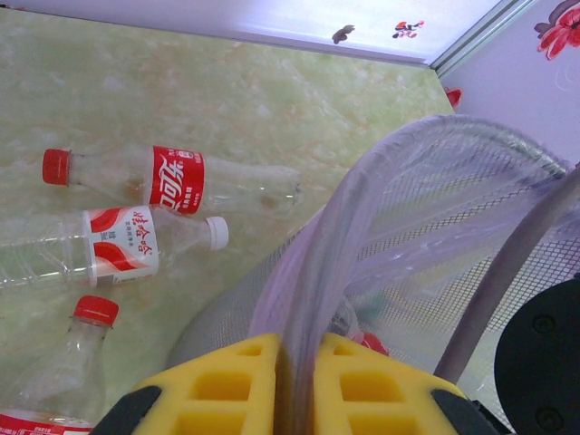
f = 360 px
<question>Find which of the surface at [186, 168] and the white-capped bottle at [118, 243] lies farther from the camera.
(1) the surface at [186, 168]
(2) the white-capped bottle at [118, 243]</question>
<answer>1</answer>
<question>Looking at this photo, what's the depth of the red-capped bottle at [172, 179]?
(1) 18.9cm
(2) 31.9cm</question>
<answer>2</answer>
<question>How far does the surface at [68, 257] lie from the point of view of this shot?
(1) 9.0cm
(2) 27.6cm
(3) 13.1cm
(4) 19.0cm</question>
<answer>2</answer>
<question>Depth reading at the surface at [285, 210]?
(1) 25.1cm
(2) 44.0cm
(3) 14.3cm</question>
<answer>2</answer>
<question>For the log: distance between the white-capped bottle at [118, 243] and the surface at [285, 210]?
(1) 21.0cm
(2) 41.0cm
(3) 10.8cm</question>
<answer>1</answer>
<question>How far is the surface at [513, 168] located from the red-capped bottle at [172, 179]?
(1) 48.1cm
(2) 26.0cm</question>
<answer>2</answer>
